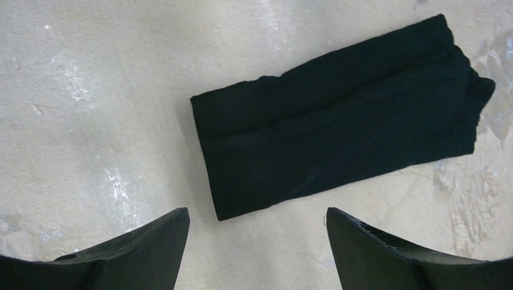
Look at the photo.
width of the cloth near (368, 113): 0.10 metres
